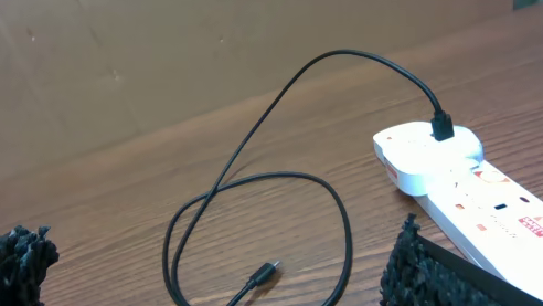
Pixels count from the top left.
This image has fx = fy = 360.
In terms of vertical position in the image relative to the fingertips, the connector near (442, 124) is further up.
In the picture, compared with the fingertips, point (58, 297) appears lower.
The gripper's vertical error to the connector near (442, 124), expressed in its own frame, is 0.054 m down.
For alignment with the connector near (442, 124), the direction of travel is right.
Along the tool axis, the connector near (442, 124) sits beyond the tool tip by 0.188 m.
